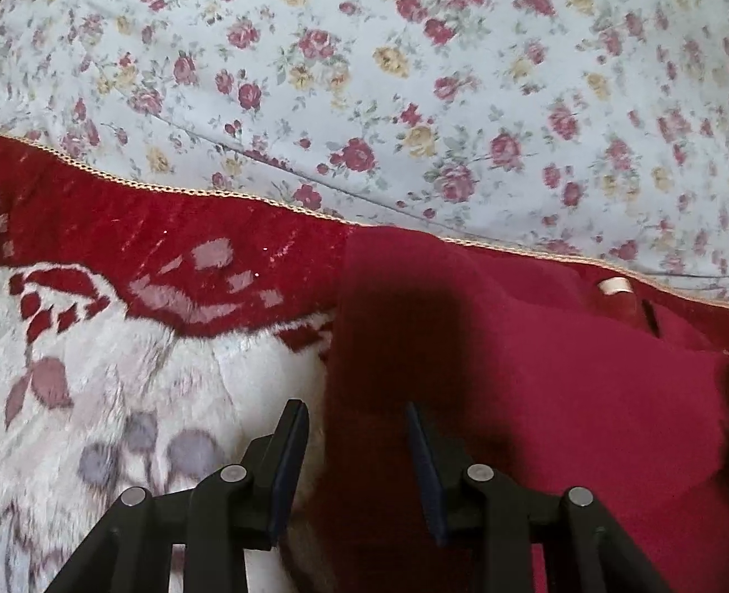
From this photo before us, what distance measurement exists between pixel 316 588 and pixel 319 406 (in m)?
0.079

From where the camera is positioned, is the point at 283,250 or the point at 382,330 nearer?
the point at 382,330

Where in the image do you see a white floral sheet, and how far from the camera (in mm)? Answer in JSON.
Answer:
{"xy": [414, 87], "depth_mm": 210}

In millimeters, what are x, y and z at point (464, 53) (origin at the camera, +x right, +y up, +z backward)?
(73, 179, -196)

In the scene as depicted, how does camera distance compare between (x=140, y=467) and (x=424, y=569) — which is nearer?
(x=424, y=569)

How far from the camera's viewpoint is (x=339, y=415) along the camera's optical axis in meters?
0.131

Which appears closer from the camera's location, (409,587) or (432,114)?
(409,587)

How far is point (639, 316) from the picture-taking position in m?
0.220

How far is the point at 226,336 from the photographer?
16.6 centimetres

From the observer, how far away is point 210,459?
121 millimetres

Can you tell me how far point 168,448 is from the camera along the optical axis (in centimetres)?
12.1

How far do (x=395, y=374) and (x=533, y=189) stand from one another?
193 mm

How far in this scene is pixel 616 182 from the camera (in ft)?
0.727

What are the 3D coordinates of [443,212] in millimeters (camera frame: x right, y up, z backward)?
(61, 65, -254)

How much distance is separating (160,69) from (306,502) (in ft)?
1.054

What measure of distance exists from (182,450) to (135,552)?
0.086m

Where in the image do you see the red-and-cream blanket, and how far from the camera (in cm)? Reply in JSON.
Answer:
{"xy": [81, 365], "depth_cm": 14.4}

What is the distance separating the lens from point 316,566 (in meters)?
0.097

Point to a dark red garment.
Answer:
(553,393)

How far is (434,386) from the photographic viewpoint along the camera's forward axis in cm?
13.5
